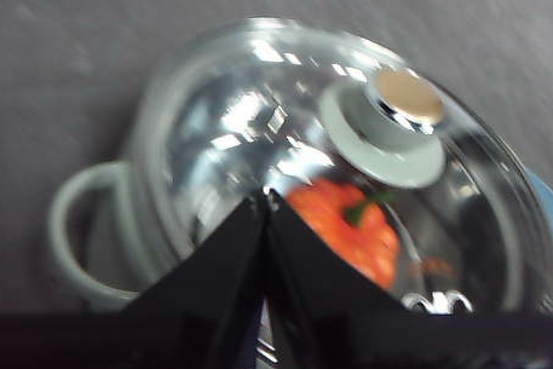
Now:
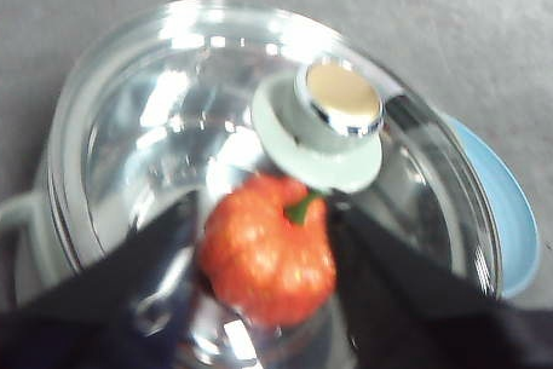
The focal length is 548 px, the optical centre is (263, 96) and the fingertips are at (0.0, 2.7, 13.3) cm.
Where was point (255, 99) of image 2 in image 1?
[325, 102]
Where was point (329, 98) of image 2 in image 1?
[395, 99]
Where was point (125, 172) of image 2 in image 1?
[196, 172]
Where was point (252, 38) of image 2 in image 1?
[321, 57]
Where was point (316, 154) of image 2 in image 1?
[379, 149]
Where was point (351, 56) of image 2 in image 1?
[418, 76]
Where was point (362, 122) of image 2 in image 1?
[425, 122]
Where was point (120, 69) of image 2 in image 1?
[202, 73]
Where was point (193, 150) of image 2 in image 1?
[257, 160]
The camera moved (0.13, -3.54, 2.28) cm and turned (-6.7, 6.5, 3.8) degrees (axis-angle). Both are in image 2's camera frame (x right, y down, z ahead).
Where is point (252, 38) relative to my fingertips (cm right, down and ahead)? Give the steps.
In image 1: (321, 57)
Lens distortion: small
With the camera's turn undone = (321, 57) rotated by (6.7, -6.5, -3.8) degrees = (254, -10)
Disparity in y = -10 − 38 = -48 px
Pixels from centre = -10 − 96 = -106 px
Depth = (focal length × move down − pixels from centre × move ahead) ÷ disparity = (548 × (-3.54) − (-106) × 2.28) ÷ (-48) = (-1939.92 − (-241.68)) ÷ (-48) = -1698.24 ÷ (-48) = 35.4 cm
Right of the camera = (x − centre x) × depth ÷ focal length = (252 − 263) × 35.4 ÷ 548 = -0.7 cm
Down from the camera = (y − centre y) × depth ÷ focal length = (38 − 96) × 35.4 ÷ 548 = -3.7 cm
From the fingertips = (right, down, depth) − fingertips = (-0.7, -3.7, 35.4) − (0.0, 2.7, 13.3) = (-0.7, -6.4, 22.1) cm
Between the fingers? no
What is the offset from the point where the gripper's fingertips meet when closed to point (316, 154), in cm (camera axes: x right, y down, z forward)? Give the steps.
In image 1: (379, 149)
Lens distortion: small
With the camera's turn undone = (379, 149) rotated by (6.7, -6.5, -3.8) degrees = (316, 79)
Disparity in y = 79 − 154 = -75 px
Pixels from centre = 79 − 96 = -17 px
Depth = (focal length × move down − pixels from centre × move ahead) ÷ disparity = (548 × (-3.54) − (-17) × 2.28) ÷ (-75) = (-1939.92 − (-38.76)) ÷ (-75) = -1901.16 ÷ (-75) = 25.3 cm
Right of the camera = (x − centre x) × depth ÷ focal length = (316 − 263) × 25.3 ÷ 548 = 2.4 cm
Down from the camera = (y − centre y) × depth ÷ focal length = (154 − 96) × 25.3 ÷ 548 = 2.7 cm
From the fingertips = (right, down, depth) − fingertips = (2.4, 2.7, 25.3) − (0.0, 2.7, 13.3) = (2.4, 0.0, 12.0) cm
Between the fingers? no
